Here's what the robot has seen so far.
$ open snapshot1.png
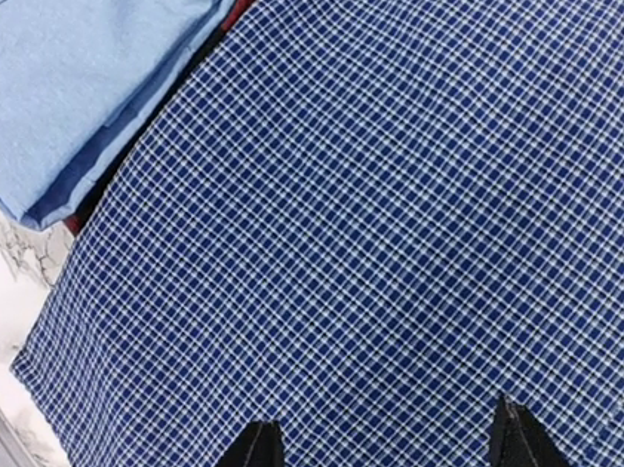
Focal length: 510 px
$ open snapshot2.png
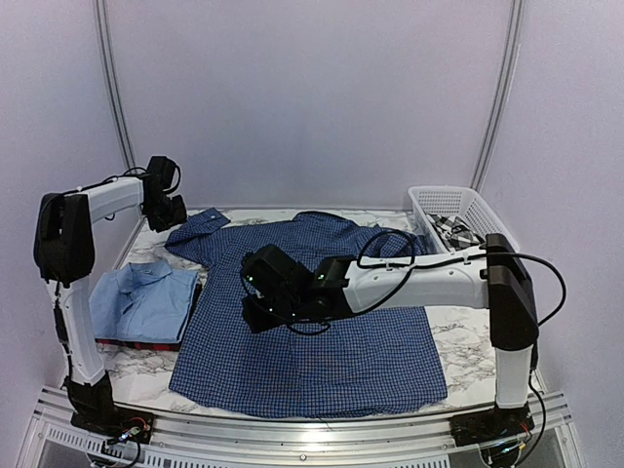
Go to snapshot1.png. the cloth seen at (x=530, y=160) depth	203 millimeters
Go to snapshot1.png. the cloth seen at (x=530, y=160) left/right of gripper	right
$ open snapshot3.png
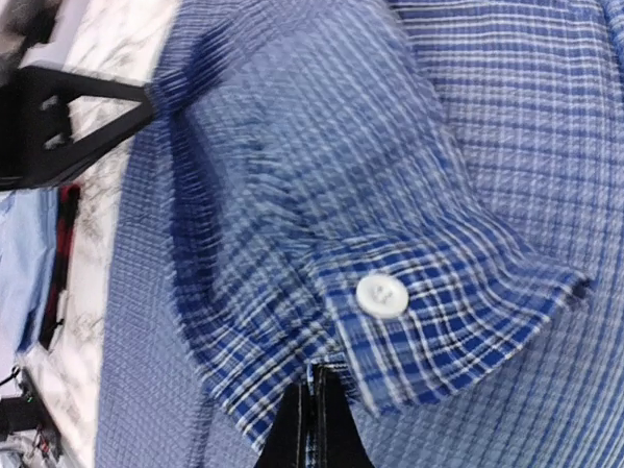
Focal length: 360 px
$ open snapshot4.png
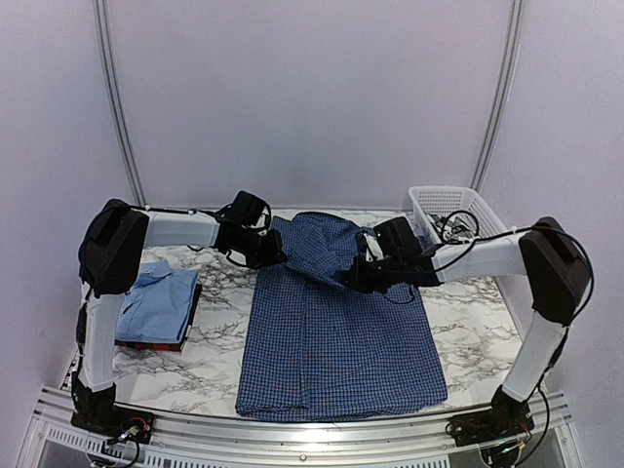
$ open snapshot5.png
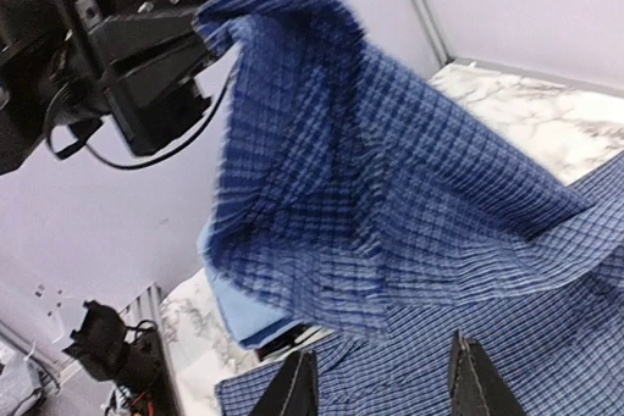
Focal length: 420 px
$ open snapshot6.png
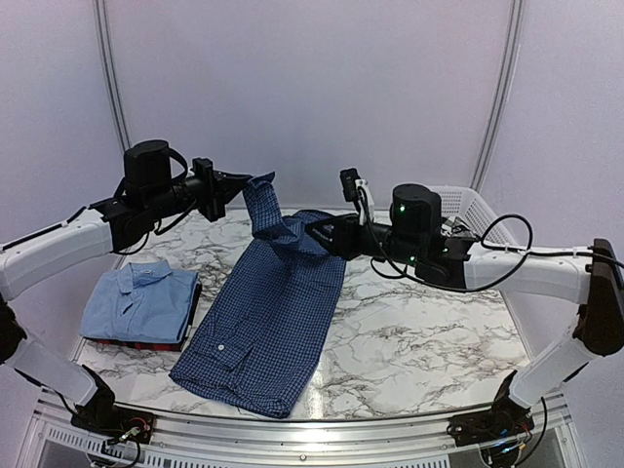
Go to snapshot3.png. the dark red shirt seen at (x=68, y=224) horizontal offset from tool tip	left: 259 millimeters
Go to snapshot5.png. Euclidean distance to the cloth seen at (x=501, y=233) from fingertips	172 millimeters
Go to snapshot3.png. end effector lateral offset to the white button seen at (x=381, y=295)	right: 28 millimeters
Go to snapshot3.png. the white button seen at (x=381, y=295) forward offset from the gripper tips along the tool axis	33 millimeters
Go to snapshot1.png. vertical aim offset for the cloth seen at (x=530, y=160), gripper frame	up: 8 millimeters
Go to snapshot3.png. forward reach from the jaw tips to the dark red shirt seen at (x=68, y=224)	250 millimeters
